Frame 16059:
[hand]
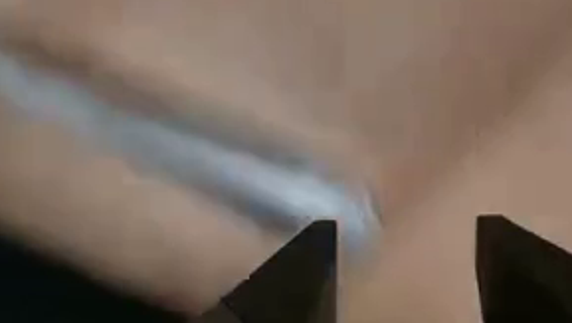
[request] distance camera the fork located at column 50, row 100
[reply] 11.8 cm
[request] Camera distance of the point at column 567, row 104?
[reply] 11.5 cm
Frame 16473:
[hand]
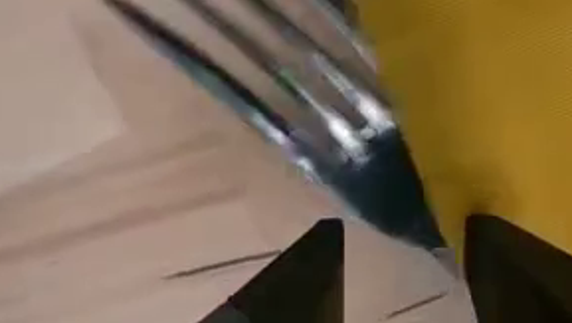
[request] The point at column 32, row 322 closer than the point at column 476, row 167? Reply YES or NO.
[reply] NO
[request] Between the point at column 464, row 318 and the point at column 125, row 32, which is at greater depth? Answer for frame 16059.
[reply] The point at column 464, row 318
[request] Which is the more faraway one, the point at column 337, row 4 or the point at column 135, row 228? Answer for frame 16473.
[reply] The point at column 135, row 228
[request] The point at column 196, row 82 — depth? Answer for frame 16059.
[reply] 11.5 cm
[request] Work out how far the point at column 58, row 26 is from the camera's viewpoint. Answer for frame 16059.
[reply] 10.9 cm
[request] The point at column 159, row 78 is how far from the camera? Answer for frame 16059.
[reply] 11.4 cm
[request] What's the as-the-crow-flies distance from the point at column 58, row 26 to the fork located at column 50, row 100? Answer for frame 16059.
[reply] 1.5 cm
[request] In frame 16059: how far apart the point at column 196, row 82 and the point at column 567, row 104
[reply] 6.8 cm
